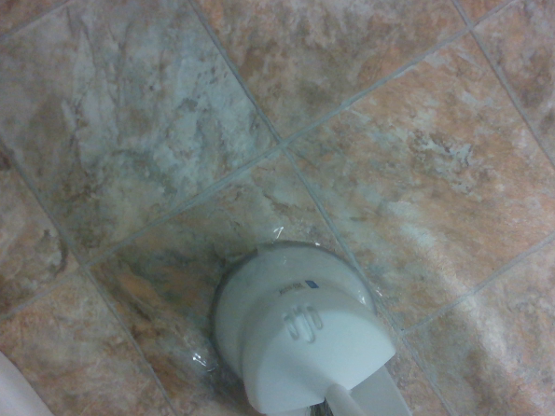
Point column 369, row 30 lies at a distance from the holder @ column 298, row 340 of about 29.4 centimeters.
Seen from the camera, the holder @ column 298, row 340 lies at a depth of 32.0 centimeters.
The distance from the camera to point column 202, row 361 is 48.8 centimeters.
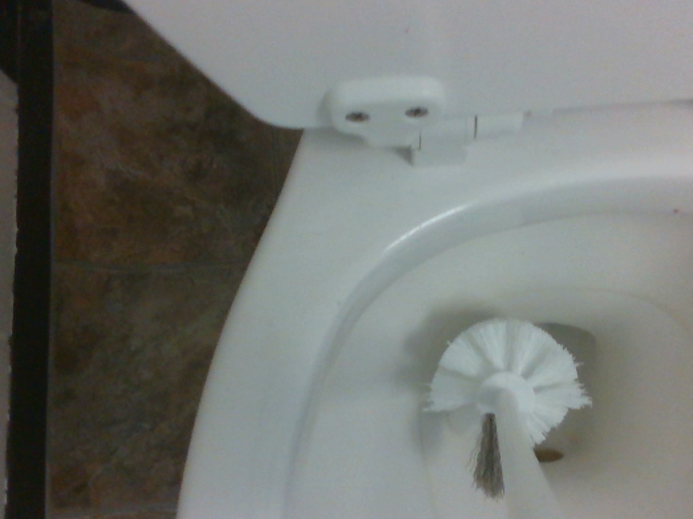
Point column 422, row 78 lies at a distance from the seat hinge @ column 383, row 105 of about 1.4 centimeters.
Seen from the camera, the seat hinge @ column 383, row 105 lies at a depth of 23.6 centimeters.
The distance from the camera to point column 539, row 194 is 30.3 centimeters.
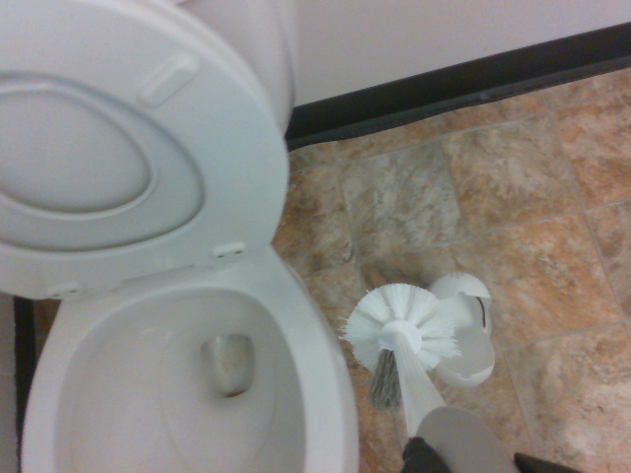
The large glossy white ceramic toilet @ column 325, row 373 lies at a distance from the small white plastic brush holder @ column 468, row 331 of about 35.7 centimeters.
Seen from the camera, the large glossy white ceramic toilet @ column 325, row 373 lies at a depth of 63.5 centimeters.
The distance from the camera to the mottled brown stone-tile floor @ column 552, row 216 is 103.6 centimeters.
